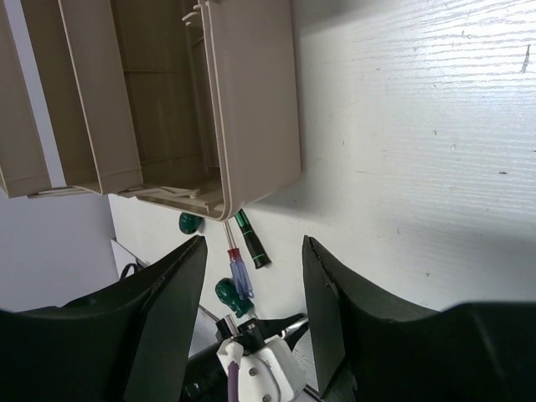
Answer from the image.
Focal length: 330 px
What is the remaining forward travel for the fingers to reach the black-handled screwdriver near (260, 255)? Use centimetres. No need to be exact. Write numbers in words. thirteen centimetres
